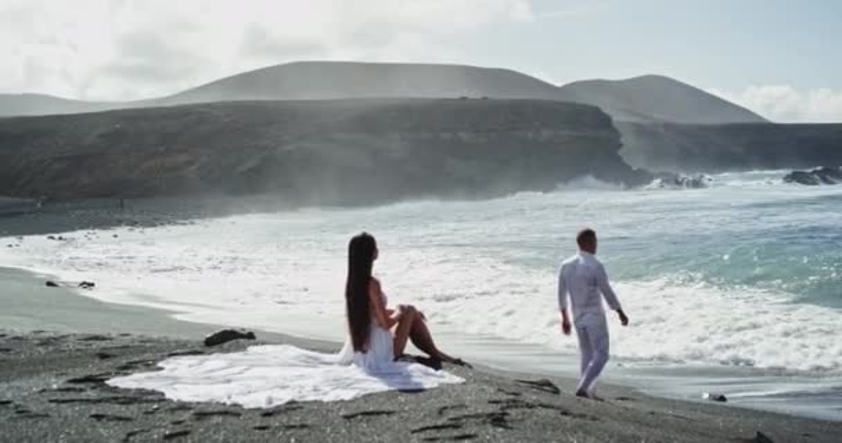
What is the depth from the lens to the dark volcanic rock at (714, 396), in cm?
919.5
